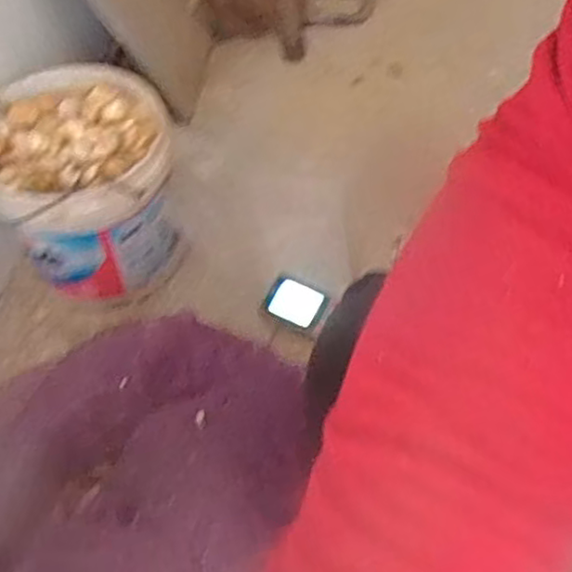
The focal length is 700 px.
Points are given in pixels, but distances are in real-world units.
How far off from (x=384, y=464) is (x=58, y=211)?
553mm

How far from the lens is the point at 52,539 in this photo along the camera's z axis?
50.1 cm

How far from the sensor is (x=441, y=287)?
21.4 cm

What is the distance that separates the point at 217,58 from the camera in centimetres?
110.9

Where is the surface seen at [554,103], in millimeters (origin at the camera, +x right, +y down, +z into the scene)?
(84, -57, 218)

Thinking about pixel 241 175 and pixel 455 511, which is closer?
pixel 455 511

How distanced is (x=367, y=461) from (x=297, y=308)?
0.619 meters

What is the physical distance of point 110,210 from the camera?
699mm

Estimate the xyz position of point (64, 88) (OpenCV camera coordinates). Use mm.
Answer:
(-244, -218, 779)

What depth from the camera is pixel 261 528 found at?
51.0 cm

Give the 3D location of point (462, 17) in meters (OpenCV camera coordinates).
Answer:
(0.281, -0.427, 1.108)

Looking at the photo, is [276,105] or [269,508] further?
[276,105]

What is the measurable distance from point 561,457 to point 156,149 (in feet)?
1.975

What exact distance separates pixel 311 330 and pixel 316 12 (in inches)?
23.37

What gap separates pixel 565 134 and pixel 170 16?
959mm

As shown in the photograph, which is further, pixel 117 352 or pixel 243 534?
pixel 117 352

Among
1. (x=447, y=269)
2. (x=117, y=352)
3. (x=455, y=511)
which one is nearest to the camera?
(x=455, y=511)

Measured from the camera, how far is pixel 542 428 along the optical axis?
18.8 centimetres

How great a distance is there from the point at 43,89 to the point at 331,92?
43.0 centimetres

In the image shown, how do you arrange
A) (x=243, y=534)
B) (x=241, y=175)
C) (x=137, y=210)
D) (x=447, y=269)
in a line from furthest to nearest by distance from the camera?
(x=241, y=175) → (x=137, y=210) → (x=243, y=534) → (x=447, y=269)

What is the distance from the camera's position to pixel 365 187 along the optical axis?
911mm

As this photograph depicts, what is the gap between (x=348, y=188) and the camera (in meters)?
0.914

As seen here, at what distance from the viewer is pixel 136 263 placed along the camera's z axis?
796mm
